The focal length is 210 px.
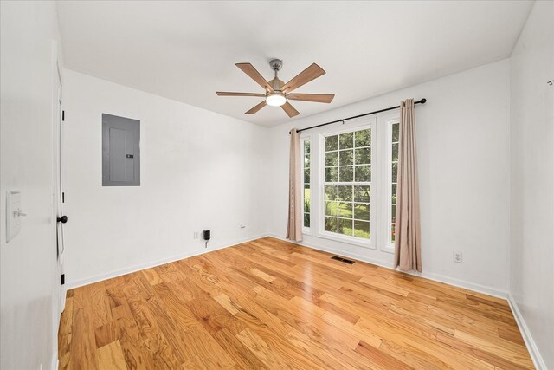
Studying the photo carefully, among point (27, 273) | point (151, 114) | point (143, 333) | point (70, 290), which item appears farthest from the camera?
point (151, 114)

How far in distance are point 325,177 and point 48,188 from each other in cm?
357

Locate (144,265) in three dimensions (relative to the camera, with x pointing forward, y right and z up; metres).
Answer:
(3.03, -1.90, -1.15)

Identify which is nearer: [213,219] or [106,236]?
[106,236]

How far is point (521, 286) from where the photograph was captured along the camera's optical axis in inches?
73.6

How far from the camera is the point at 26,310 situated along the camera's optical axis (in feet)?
2.40

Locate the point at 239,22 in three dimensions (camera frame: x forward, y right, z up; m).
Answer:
(1.80, -0.32, 1.37)

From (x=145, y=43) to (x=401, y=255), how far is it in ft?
12.5

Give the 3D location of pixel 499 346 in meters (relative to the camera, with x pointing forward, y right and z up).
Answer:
(1.65, 1.73, -1.25)

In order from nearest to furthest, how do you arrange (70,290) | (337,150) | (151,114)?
1. (70,290)
2. (151,114)
3. (337,150)

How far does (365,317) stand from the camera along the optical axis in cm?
198

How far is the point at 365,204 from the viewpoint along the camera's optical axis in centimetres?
342

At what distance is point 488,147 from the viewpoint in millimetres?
2369

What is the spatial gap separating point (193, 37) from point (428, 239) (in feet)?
11.6

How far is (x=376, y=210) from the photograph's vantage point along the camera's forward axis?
3234 mm

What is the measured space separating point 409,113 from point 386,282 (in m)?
2.19

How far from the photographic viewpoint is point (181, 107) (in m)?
3.46

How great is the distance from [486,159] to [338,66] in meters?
1.96

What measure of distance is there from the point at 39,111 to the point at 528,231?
3328 mm

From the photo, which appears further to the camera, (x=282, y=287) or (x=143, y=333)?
(x=282, y=287)

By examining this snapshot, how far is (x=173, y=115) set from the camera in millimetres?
3365

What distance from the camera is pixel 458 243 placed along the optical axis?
255 centimetres

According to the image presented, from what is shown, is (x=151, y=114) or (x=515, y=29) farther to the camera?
(x=151, y=114)
